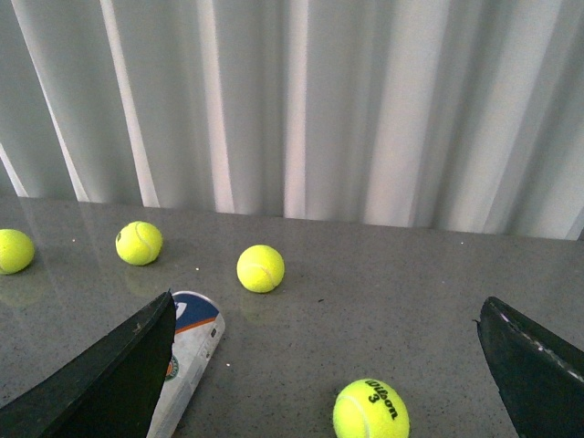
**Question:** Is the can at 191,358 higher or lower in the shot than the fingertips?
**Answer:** lower

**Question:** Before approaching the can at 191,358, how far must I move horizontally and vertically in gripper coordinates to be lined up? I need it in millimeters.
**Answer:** 110 mm to the left and 228 mm down

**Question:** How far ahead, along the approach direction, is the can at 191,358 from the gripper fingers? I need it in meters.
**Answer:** 0.170 m

